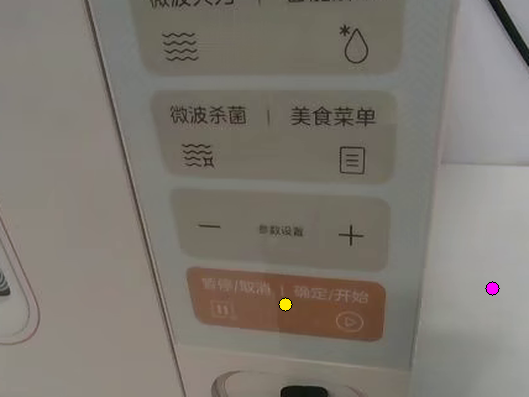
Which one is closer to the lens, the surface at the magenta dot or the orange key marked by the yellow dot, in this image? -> the orange key marked by the yellow dot
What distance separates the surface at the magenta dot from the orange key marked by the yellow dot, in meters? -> 0.180 m
